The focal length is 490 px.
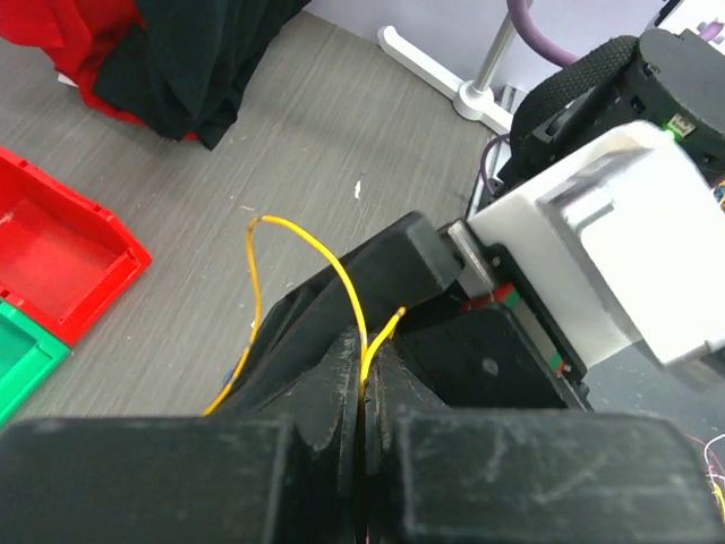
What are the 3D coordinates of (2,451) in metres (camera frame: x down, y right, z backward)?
(0.012, -0.025, -0.033)

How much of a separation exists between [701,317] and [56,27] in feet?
1.845

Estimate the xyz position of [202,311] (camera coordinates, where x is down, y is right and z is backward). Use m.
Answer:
(0.044, -0.180, -0.552)

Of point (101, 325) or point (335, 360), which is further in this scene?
point (101, 325)

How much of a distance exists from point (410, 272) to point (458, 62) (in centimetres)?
77.6

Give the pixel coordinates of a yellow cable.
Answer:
[346,281]

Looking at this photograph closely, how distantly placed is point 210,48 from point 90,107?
32.8 cm

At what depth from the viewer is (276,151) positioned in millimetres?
666

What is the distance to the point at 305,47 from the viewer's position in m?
0.761

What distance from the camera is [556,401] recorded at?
142 millimetres

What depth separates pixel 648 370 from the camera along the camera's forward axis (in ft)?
2.133

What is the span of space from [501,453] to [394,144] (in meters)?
0.716

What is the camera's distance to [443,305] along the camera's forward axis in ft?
0.520

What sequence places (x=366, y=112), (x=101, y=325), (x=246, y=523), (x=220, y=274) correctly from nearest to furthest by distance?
(x=246, y=523), (x=101, y=325), (x=220, y=274), (x=366, y=112)

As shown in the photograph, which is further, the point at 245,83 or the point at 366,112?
the point at 366,112

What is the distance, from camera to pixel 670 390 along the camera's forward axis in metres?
0.644

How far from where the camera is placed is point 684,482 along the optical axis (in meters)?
0.031

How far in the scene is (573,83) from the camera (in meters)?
0.176
